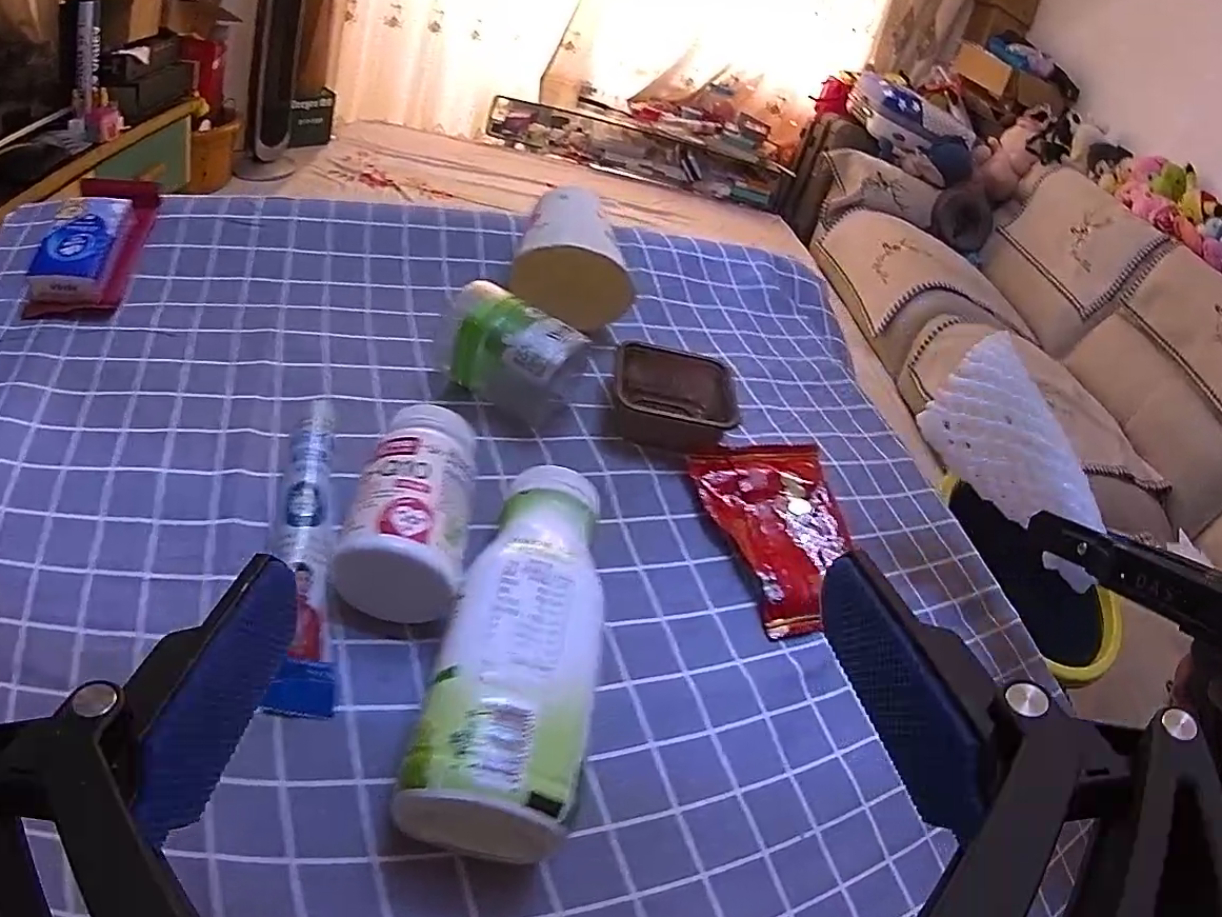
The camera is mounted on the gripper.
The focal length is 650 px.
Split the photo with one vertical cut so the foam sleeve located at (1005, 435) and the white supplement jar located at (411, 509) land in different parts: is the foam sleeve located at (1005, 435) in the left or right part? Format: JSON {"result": "right"}
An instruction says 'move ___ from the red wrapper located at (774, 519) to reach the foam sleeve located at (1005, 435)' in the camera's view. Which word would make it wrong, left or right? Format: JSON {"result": "left"}
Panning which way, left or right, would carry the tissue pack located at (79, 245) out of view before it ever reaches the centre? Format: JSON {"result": "right"}
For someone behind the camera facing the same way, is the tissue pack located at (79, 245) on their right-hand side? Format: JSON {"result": "no"}
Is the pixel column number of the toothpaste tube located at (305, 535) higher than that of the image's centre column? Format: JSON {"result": "no"}
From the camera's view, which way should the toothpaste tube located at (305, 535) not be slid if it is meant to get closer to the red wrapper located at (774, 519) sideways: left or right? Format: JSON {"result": "left"}
